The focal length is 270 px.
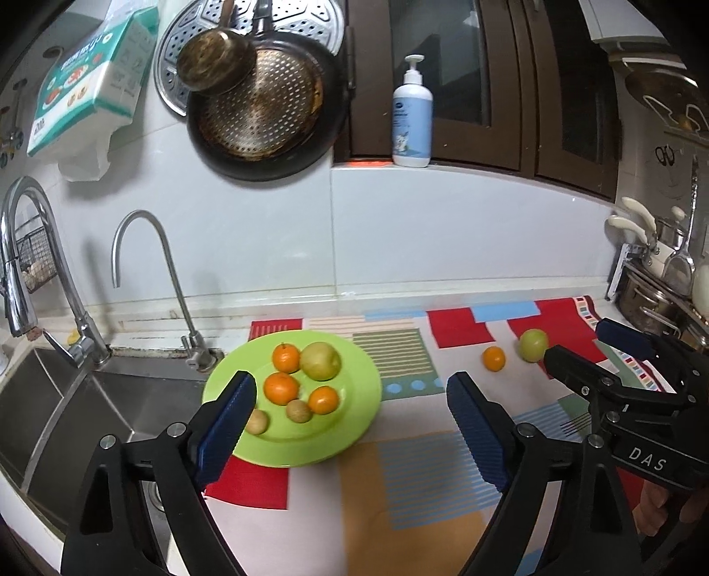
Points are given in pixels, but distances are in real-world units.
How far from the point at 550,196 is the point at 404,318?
369 mm

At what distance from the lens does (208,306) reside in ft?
1.41

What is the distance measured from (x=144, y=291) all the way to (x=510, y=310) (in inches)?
27.50

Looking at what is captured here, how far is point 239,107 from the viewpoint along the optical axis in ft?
0.83

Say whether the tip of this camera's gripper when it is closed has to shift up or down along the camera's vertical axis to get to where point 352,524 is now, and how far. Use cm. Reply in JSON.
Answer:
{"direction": "down", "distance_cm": 16.2}

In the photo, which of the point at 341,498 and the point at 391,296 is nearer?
the point at 341,498

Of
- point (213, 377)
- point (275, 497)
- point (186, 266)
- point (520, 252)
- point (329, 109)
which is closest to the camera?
point (275, 497)

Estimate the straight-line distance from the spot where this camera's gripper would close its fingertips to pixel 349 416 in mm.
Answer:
172

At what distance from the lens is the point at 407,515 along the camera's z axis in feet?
0.61

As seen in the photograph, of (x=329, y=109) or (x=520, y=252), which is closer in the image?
(x=329, y=109)

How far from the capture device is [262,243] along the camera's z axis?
0.40 m

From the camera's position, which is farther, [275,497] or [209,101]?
[209,101]

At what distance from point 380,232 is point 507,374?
284 millimetres

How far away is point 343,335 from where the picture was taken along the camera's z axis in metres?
0.42

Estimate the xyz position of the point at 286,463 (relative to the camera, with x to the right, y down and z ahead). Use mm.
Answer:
(-62, 154, 221)

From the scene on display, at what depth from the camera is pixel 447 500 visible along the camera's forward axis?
0.637 ft

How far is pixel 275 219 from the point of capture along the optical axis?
379 mm

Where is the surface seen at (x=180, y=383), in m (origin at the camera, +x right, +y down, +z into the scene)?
(-0.268, 0.128, 0.352)

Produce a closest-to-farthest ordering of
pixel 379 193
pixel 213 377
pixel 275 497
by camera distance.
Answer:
pixel 275 497
pixel 213 377
pixel 379 193

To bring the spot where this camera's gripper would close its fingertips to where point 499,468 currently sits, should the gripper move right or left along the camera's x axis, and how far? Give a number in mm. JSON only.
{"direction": "right", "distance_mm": 43}

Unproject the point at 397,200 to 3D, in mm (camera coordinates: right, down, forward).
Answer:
(68, -149, 380)

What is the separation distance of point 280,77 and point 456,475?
18.96 inches

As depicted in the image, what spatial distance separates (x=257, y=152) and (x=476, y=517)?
468 millimetres

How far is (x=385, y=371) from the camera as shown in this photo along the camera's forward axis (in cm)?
35.4

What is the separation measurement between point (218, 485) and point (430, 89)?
24.83 inches

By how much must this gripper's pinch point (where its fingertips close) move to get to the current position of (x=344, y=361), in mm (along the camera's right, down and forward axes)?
(-8, 46, 225)

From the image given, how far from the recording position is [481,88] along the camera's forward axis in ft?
1.14
